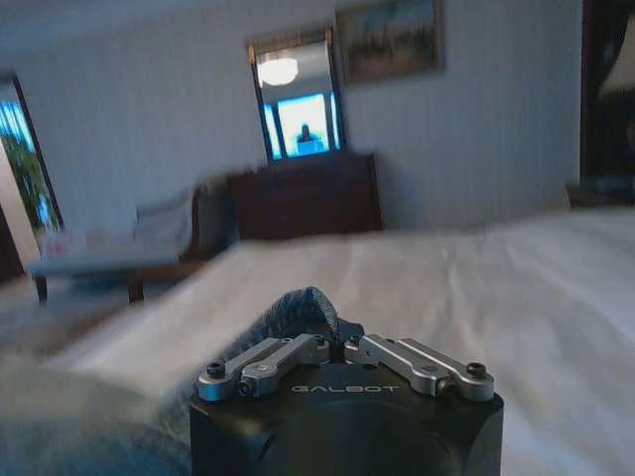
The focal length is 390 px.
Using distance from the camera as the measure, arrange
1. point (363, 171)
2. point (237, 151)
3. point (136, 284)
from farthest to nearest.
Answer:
point (237, 151) → point (363, 171) → point (136, 284)

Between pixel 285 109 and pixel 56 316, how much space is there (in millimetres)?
2471

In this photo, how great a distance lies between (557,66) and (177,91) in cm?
306.1

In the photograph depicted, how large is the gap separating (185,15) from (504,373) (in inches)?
143.29

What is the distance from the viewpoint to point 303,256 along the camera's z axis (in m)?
1.340

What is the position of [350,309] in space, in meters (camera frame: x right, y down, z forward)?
(0.087, 0.160, 0.895)

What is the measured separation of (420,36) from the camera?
295.6 cm

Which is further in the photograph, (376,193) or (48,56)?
(48,56)

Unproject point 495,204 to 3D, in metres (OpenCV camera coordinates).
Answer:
(1.501, -0.294, 3.174)

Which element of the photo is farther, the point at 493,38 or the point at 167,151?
the point at 167,151

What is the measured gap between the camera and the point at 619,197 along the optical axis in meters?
1.645

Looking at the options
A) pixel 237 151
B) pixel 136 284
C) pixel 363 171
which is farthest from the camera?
pixel 237 151

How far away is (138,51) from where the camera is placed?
337.9 cm

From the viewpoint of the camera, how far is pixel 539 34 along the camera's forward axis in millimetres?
2814

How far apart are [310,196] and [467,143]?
4.410 ft

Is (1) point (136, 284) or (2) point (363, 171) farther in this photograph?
(2) point (363, 171)

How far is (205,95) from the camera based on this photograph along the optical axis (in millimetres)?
3375

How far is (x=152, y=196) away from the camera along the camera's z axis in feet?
12.197

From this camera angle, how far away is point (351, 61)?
3092 millimetres

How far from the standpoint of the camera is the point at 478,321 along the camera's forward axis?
759mm

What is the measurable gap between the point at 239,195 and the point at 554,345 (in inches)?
105.85

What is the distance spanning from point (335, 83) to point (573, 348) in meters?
2.932

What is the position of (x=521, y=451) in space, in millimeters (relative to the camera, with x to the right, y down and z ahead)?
(237, 241, 437)
